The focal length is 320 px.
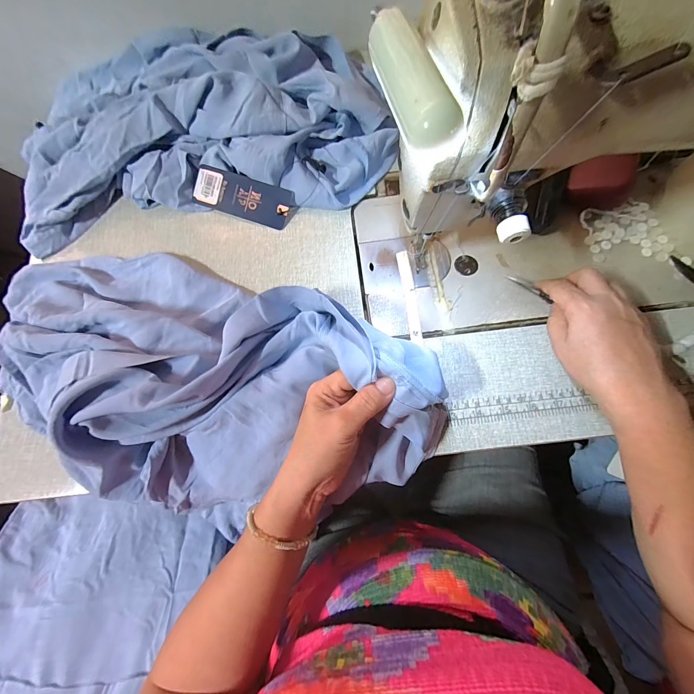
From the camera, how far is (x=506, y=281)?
337mm

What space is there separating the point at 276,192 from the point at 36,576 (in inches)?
21.68

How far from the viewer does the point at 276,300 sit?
294 mm

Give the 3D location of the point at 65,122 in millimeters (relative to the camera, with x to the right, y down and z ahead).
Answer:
(-330, -262, 371)

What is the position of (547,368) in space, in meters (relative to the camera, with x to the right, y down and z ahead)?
(0.196, 0.021, 0.309)

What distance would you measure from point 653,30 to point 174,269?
38.3 cm

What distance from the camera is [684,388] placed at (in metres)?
0.30

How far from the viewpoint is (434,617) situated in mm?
270

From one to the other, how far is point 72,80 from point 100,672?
0.71 meters

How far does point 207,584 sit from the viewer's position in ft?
0.86

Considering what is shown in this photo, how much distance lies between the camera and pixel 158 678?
24.8cm

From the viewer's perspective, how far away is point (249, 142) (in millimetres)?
361

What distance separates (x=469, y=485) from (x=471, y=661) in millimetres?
250

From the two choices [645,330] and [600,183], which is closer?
[645,330]

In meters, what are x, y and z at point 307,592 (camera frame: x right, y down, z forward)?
(-0.046, 0.287, 0.372)

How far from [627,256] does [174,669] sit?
0.56m

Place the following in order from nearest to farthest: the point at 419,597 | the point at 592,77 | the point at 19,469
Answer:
1. the point at 592,77
2. the point at 419,597
3. the point at 19,469

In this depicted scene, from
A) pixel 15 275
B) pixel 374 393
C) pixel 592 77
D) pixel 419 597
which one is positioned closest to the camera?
pixel 592 77

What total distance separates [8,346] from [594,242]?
590 millimetres

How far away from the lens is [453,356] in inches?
12.45

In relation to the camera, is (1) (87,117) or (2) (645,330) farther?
(1) (87,117)

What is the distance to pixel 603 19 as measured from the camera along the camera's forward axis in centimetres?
13.7

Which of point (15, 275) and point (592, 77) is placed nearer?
point (592, 77)
